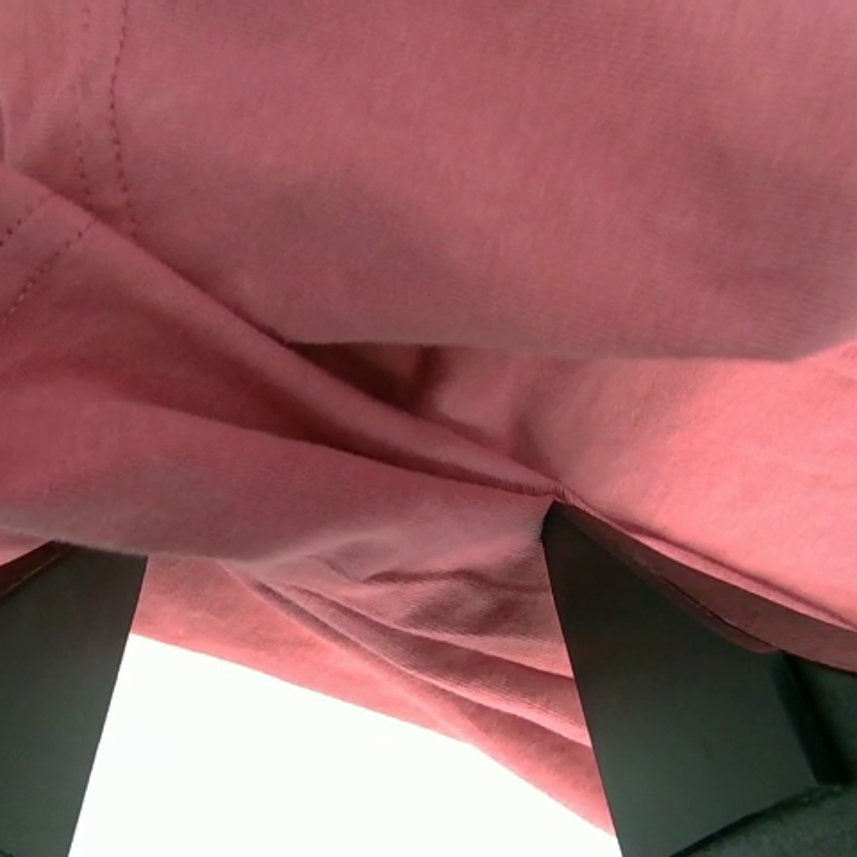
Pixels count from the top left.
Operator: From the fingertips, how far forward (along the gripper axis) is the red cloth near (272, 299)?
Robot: 1.9 cm.
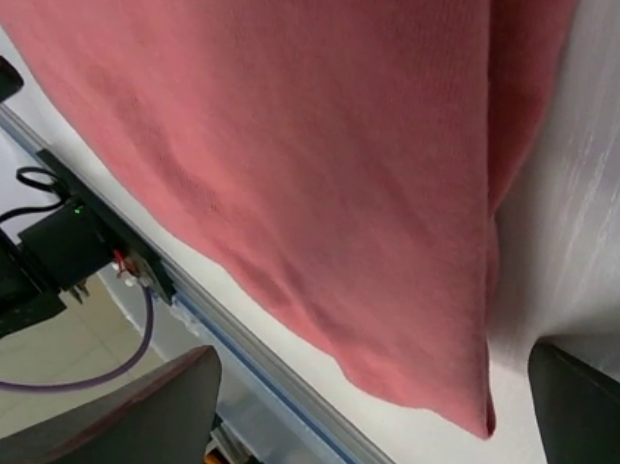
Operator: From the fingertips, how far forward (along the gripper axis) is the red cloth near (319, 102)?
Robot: 0.8 cm.
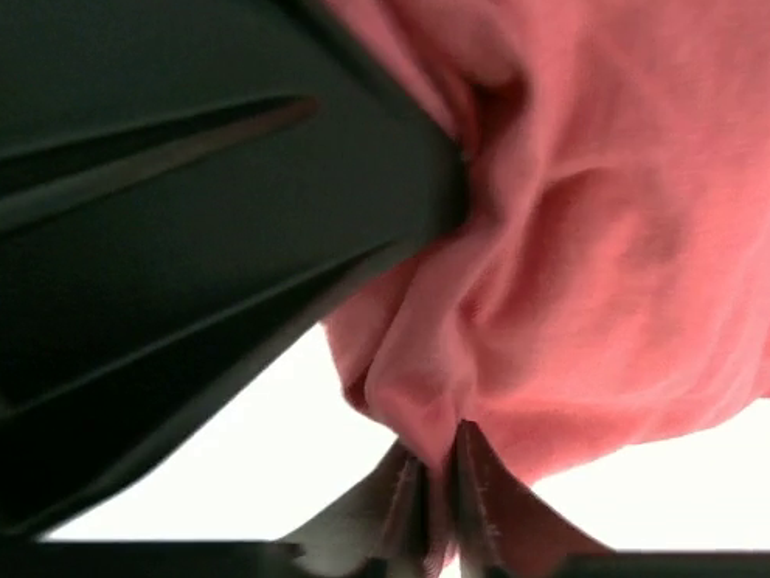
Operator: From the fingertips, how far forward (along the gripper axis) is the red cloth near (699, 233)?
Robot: 3.3 cm.
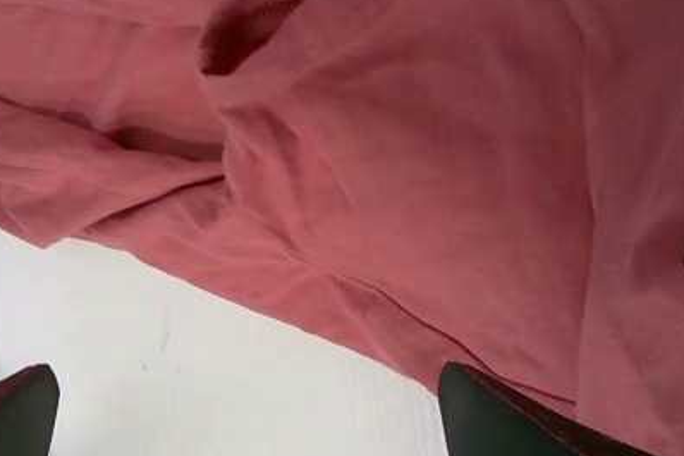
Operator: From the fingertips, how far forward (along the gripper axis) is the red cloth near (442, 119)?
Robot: 9.4 cm.
